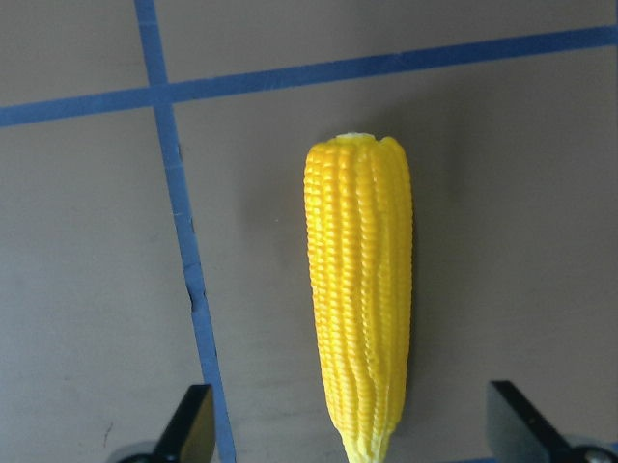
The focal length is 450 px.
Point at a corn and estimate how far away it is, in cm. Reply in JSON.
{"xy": [357, 174], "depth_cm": 19.6}
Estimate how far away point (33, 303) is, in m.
0.250
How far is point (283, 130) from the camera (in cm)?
23.2
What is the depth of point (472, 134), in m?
0.233
